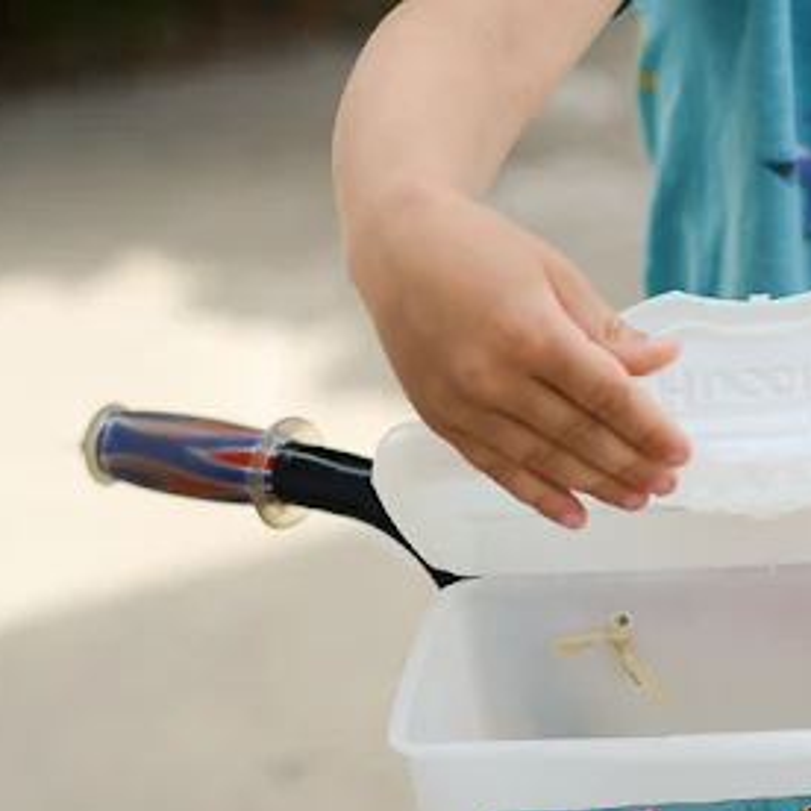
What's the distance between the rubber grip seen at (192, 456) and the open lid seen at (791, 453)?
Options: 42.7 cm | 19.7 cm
19.7 cm
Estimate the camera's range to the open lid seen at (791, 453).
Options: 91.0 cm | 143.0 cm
91.0 cm
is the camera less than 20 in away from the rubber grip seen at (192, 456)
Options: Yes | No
No
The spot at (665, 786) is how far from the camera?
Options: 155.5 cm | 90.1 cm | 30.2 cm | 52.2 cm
90.1 cm
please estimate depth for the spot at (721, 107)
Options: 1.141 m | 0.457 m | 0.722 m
1.141 m
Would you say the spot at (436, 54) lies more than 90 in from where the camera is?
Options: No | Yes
No
